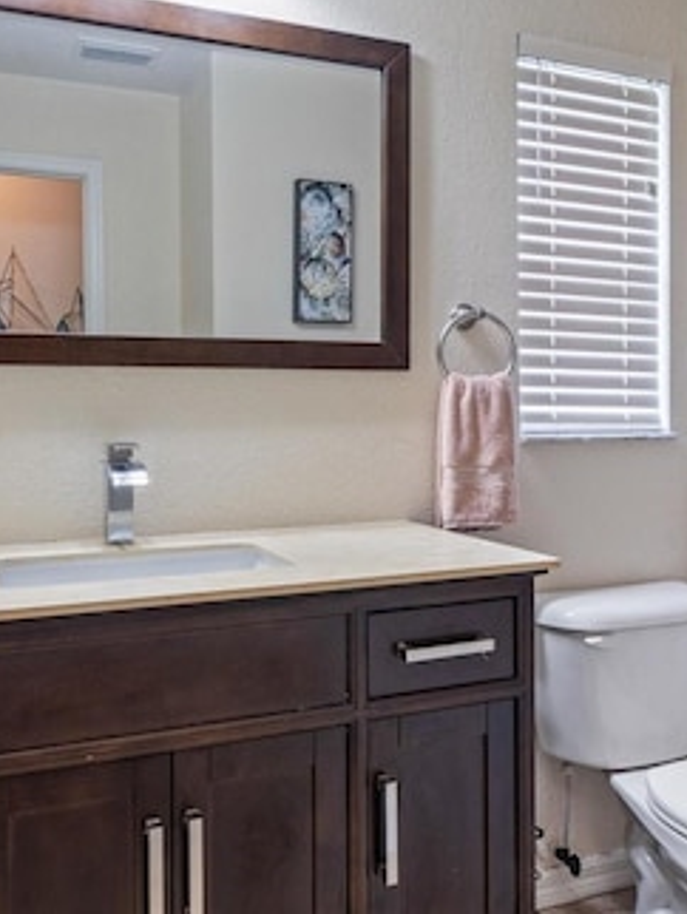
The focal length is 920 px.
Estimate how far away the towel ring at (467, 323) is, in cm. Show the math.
Edge pixels: (434, 345), (517, 346)
Physical span ≈ 18.9 cm
Span in the image = √((517 - 434)² + (346 - 345)²) = 83 px
Depth = focal length · physical span / span in the image = 920 · 18.9 / 83 = 209.5 cm
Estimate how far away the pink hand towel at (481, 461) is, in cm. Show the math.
Edge pixels: (476, 374), (476, 530)
Physical span ≈ 34.0 cm
Span in the image = 530 - 374 = 156 px
Depth = focal length · physical span / span in the image = 920 · 34.0 / 156 = 200.5 cm
